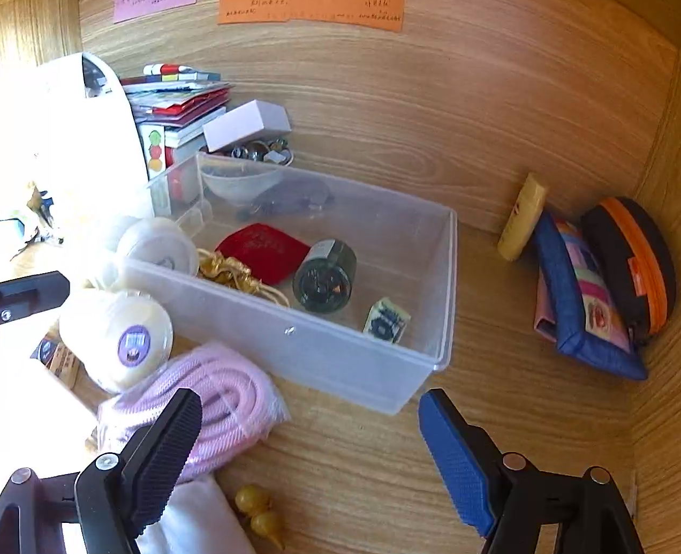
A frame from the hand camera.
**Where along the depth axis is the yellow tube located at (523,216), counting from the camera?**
0.308 m

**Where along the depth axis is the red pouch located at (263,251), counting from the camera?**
0.277 m

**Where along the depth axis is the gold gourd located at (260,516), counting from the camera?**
0.134 m

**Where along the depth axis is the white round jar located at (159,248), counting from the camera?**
0.214 m

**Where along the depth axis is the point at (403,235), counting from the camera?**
0.288 m

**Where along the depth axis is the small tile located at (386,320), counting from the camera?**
0.225 m

